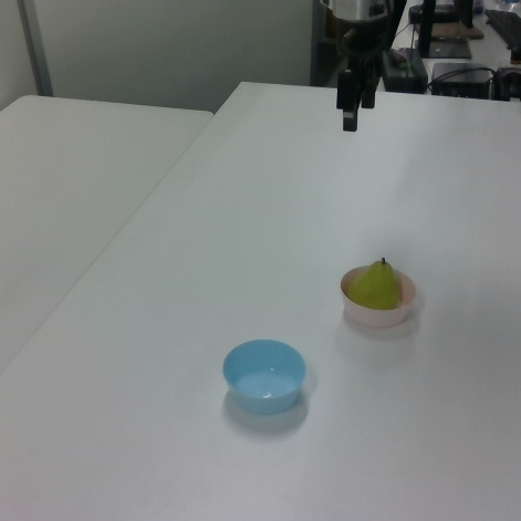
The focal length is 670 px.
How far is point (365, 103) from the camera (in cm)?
113.2
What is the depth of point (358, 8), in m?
0.964
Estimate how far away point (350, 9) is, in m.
0.970
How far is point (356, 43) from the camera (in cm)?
100.0
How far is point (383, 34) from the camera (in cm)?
100.0
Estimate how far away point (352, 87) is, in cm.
100.6
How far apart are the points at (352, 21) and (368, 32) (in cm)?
3.0
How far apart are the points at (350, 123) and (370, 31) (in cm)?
13.9
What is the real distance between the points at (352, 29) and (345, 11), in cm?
3.0
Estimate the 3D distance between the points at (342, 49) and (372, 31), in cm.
5.2
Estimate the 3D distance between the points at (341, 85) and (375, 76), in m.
0.098
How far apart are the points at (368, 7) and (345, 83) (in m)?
0.109
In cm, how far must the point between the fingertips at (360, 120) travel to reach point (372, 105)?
4.4
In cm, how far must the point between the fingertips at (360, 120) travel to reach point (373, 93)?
5.3
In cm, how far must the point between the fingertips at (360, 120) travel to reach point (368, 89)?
5.7
